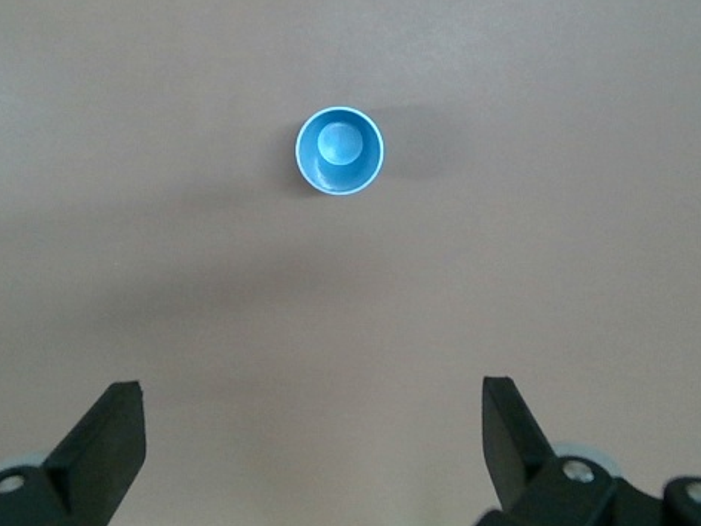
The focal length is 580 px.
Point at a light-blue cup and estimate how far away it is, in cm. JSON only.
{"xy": [339, 146], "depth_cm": 60.6}
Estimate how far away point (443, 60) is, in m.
0.600
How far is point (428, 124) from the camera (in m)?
0.610
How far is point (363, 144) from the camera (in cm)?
60.3
